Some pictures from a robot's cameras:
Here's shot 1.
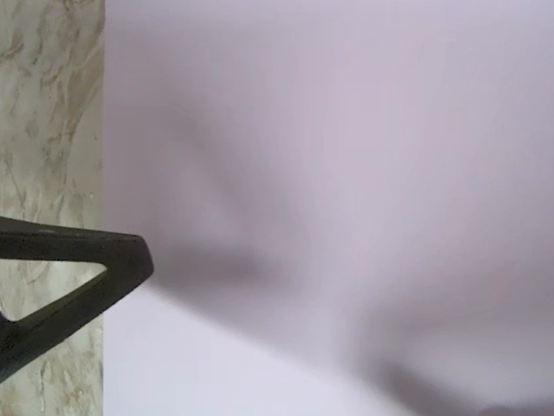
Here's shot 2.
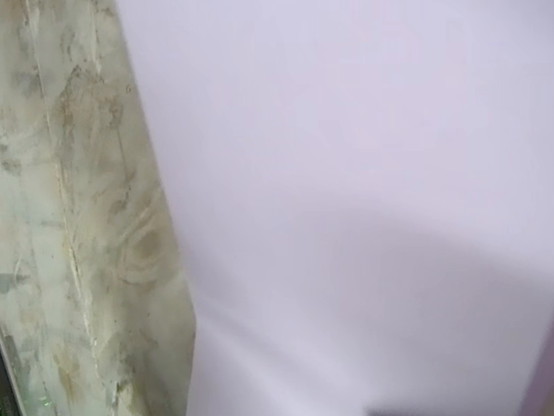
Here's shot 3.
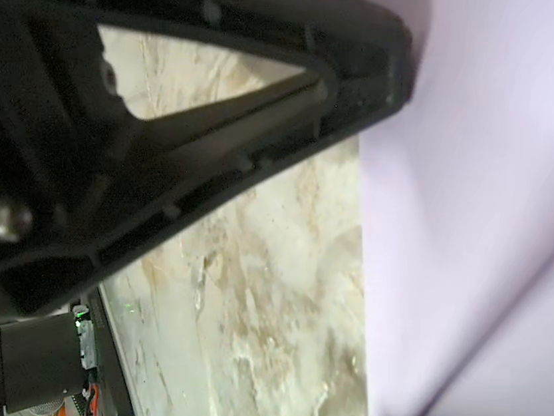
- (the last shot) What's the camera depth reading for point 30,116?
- 3.1 inches
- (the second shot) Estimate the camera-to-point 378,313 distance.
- 3.6 inches
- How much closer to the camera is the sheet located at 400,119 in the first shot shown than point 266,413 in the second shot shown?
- 1.4 inches
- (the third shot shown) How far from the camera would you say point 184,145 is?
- 3.6 inches
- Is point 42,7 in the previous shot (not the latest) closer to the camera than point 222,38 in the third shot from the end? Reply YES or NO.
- NO
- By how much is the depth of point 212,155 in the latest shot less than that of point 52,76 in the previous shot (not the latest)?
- 8.1 inches
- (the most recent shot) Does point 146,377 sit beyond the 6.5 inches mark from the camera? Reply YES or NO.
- YES
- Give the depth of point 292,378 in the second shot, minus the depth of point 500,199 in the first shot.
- 1.5 inches
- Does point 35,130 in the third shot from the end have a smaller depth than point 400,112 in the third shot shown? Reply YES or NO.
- NO
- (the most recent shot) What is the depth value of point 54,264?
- 3.4 inches
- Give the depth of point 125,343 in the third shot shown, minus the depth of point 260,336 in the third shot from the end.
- 7.9 inches
